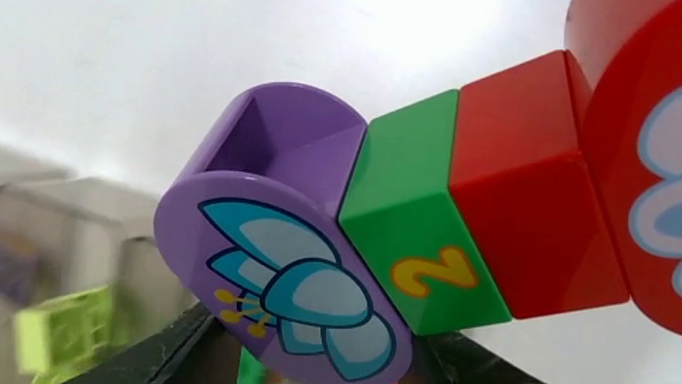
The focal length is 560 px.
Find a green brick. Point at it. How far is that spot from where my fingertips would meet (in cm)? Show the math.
Where the fingertips would meet: pixel (315, 299), depth ≈ 14.9 cm
Green brick: pixel (397, 216), depth ≈ 8.5 cm
Ahead = object depth - fingertip depth = 8.5 - 14.9 = -6.4 cm
Right of the fingertips ≈ 1.5 cm
Down from the fingertips ≈ -2.0 cm
Straight-line distance = √(ahead² + right² + down²) = √((-6.4)² + 1.5² + (-2.0)²) = 6.9 cm
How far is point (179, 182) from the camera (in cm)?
9.2
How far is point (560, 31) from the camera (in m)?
0.236
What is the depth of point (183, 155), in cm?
29.8
